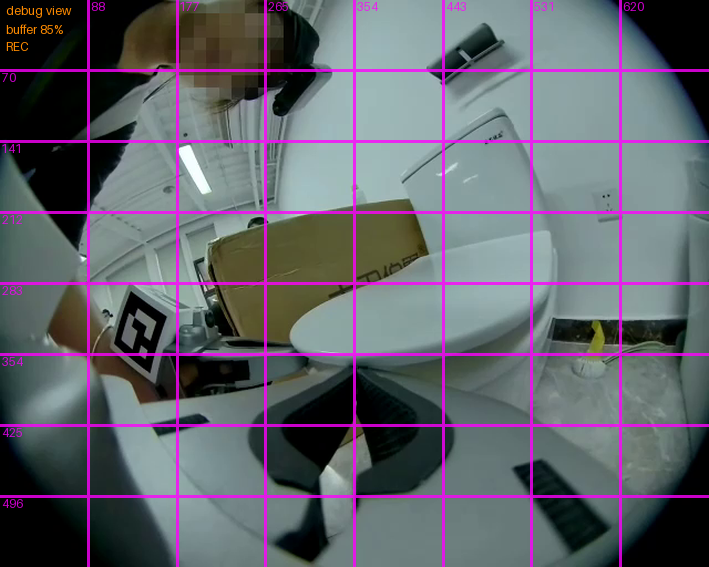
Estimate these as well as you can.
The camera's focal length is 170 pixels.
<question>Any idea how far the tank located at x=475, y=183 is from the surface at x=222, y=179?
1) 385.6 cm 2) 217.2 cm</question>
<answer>1</answer>
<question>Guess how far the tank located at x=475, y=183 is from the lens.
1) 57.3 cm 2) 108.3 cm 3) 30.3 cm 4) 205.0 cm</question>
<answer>3</answer>
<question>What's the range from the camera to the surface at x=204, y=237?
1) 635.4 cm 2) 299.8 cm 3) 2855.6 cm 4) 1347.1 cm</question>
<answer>2</answer>
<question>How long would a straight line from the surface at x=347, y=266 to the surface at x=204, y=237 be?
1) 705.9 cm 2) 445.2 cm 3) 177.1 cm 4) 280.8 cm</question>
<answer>2</answer>
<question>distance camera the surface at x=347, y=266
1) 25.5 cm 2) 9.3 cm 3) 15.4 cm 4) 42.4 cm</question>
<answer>4</answer>
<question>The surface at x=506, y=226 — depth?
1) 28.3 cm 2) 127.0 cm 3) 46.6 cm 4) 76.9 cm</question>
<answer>1</answer>
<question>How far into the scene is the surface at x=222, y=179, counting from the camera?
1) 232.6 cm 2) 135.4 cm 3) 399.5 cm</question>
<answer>1</answer>
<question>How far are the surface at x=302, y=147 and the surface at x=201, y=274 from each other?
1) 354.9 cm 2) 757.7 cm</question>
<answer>1</answer>
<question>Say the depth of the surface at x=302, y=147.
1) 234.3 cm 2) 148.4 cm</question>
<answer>2</answer>
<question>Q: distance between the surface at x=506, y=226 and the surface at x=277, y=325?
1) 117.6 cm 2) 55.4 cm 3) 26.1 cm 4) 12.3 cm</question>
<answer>2</answer>
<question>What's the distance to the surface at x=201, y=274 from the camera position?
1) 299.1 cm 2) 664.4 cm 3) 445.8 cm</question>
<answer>1</answer>
